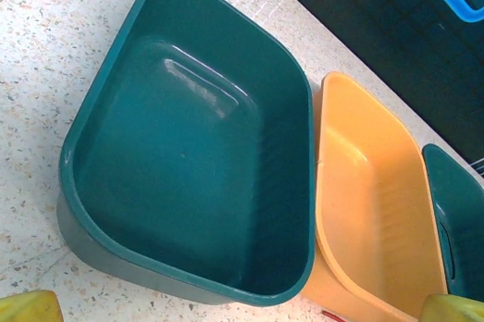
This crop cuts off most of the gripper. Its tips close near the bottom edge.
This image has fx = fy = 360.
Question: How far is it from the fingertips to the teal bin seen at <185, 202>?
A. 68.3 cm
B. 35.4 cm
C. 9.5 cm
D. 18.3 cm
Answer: D.

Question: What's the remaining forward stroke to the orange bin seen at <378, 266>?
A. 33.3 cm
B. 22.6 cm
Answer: B.

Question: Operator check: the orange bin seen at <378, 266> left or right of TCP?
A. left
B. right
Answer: B.

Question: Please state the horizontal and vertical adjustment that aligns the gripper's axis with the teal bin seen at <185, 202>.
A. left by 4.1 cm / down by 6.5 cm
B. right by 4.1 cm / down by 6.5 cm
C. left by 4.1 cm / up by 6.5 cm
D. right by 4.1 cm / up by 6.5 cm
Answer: A.

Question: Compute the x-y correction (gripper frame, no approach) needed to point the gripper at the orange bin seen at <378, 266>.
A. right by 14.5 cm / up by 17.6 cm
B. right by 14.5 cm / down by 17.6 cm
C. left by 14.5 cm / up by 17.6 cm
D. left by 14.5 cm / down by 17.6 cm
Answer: B.

